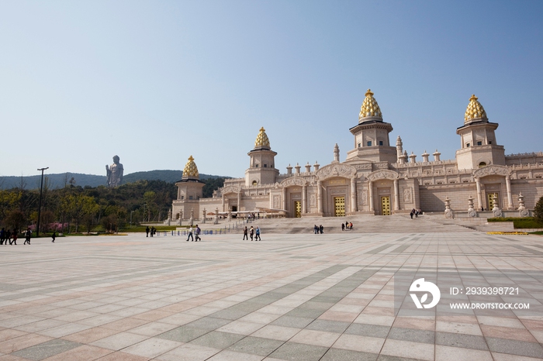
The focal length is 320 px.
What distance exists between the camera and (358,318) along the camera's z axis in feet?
16.1

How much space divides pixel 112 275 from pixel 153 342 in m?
6.01

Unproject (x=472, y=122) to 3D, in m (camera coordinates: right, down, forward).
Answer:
(32.27, -9.26, 52.00)

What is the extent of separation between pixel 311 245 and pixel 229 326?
46.3 ft

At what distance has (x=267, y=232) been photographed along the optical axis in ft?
126

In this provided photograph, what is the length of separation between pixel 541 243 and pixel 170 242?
2336 cm

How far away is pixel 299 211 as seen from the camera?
182 ft

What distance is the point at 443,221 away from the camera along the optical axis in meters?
35.0

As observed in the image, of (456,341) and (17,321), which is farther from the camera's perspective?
(17,321)

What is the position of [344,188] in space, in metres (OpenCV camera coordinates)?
(11.45, 1.29, 51.19)

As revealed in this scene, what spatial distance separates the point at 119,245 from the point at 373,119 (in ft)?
161

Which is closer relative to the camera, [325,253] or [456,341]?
[456,341]

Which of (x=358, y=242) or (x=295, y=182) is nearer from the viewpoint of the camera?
(x=358, y=242)

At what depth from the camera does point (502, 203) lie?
4359 cm

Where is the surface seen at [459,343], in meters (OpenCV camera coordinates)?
(2.25, 1.95, 3.87)

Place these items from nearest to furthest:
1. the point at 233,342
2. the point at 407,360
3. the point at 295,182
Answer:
the point at 407,360 < the point at 233,342 < the point at 295,182

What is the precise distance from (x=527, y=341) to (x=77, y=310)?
6.65 m

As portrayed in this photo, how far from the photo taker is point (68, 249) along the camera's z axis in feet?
63.6

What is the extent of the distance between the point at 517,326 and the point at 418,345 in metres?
1.75

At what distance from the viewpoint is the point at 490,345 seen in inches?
148

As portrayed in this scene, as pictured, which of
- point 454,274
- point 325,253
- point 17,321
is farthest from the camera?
point 325,253

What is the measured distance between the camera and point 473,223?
1325 inches

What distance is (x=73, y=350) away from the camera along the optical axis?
384cm
